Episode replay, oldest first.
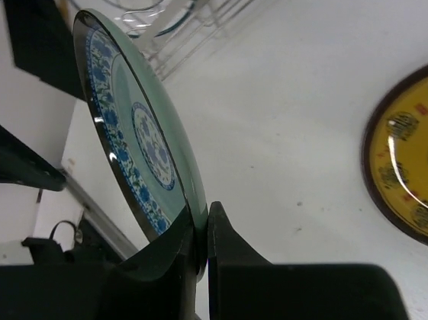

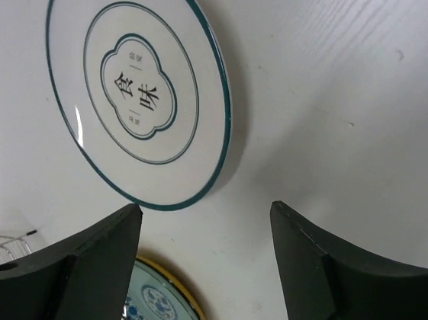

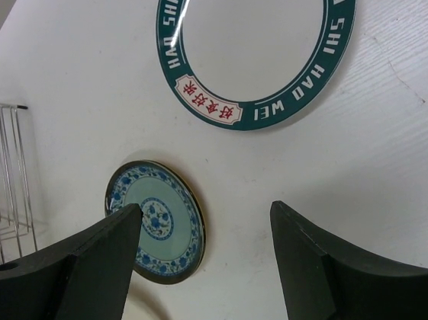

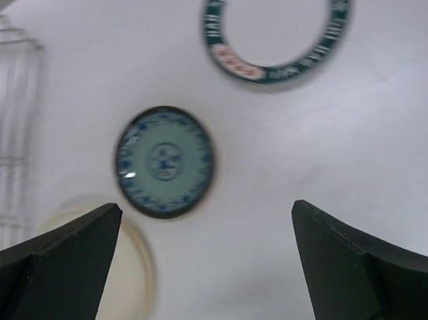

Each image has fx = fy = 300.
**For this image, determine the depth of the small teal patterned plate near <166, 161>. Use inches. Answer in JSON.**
{"value_in": 16.2}

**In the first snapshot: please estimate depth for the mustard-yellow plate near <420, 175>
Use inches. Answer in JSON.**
{"value_in": 9.3}

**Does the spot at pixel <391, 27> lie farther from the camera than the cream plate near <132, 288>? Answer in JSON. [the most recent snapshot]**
{"value": false}

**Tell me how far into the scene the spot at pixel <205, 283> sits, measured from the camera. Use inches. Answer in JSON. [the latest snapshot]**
{"value_in": 15.4}

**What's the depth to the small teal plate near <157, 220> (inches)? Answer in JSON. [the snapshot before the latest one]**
{"value_in": 14.1}

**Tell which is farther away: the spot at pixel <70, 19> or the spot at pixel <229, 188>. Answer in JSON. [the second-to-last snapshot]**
{"value": "spot at pixel <70, 19>"}

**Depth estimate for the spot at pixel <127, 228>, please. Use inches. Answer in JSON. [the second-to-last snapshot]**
{"value_in": 5.0}

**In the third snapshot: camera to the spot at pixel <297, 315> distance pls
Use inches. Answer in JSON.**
{"value_in": 4.0}

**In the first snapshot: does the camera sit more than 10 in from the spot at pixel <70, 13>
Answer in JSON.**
{"value": true}

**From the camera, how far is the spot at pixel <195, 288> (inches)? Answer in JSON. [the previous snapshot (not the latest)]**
{"value_in": 14.0}

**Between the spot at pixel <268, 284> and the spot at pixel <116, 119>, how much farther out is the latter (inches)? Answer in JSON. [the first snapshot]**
{"value_in": 6.9}

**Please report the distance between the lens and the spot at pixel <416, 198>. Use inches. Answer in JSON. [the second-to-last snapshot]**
{"value_in": 8.9}

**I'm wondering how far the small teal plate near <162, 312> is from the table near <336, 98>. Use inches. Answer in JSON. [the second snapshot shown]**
{"value_in": 11.9}

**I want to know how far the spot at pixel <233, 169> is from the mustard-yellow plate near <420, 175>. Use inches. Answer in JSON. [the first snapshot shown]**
{"value_in": 7.5}

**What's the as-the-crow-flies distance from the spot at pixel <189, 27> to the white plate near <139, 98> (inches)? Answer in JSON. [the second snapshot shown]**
{"value_in": 2.8}

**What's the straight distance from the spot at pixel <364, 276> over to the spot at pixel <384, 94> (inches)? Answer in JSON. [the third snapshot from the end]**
{"value_in": 4.4}

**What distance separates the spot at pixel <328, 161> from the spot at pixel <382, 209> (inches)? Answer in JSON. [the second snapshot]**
{"value_in": 1.5}

